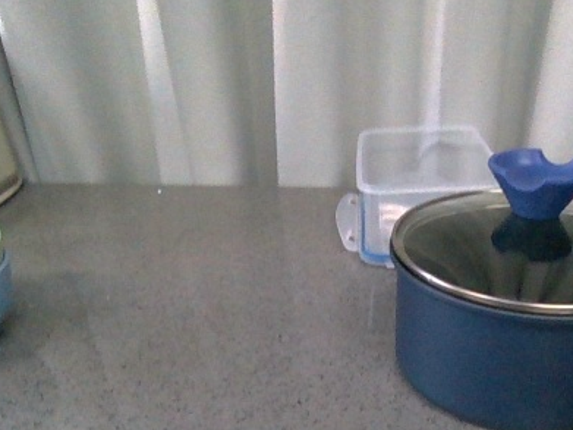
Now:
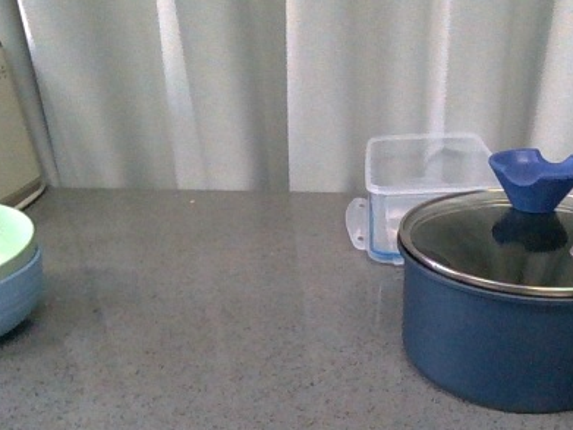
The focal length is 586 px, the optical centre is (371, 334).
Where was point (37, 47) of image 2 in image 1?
[9, 36]
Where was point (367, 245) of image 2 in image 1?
[358, 246]
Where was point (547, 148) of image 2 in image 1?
[548, 144]
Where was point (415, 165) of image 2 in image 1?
[409, 159]
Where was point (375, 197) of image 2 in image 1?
[367, 195]
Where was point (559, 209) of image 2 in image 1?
[562, 213]
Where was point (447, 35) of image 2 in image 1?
[442, 24]
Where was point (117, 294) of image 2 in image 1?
[94, 301]
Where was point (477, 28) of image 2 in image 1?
[473, 16]
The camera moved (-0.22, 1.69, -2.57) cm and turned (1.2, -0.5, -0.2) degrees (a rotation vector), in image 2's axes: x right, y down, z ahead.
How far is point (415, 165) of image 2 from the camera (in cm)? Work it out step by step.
In image 1: (409, 159)
Lens distortion: small
Corrected for the turn = (409, 159) rotated by (-1.2, 0.5, 0.2) degrees = (414, 172)
Shift in y = 172 - 165 = 7 px, too small to triangulate
Estimated depth ≈ 72.9 cm
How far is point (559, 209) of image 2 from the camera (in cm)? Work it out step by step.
In image 1: (562, 213)
Lens distortion: small
Corrected for the turn = (562, 213) rotated by (-1.2, 0.5, 0.2) degrees = (567, 226)
Shift in y = 226 - 209 = 17 px
Pixels from centre = 226 - 334 = -108 px
Depth = (focal length × move down - pixels from centre × move ahead) / shift = (586 × 1.69 - (-108) × (-2.57)) / 17 = (990.34 - 277.56) / 17 = 712.78 / 17 = 41.9 cm
